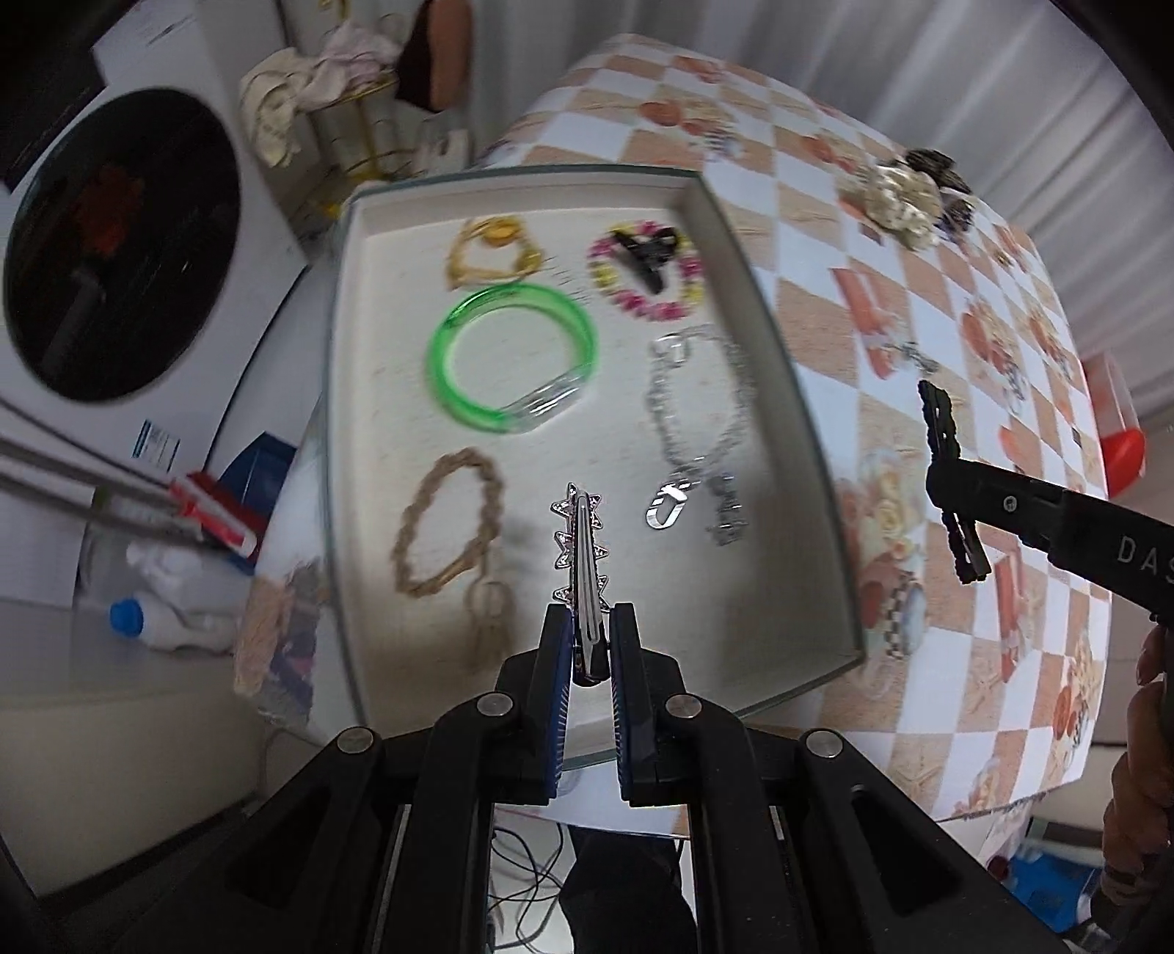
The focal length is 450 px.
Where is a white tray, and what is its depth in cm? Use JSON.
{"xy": [756, 617], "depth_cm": 20.0}
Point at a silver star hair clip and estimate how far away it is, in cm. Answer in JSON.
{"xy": [577, 508], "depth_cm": 14.2}
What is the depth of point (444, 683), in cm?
17.5
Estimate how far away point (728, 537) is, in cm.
20.6
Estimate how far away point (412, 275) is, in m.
0.216
